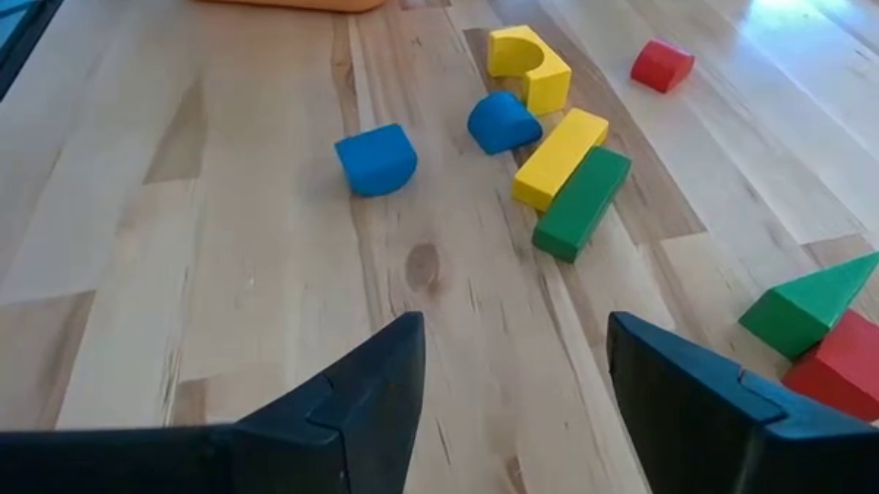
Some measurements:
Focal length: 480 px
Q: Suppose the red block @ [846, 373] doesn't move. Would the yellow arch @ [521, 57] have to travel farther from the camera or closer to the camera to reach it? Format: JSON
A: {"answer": "closer"}
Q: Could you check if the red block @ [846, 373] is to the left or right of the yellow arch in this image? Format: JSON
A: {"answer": "right"}
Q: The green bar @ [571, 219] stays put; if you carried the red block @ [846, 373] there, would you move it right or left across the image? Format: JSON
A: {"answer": "left"}
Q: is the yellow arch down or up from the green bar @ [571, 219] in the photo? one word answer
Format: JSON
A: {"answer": "up"}
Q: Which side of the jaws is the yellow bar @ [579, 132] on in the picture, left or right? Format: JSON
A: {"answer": "right"}
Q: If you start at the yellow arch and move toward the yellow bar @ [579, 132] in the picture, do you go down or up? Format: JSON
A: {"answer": "down"}
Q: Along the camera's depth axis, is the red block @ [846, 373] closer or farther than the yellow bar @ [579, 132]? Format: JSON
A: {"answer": "closer"}
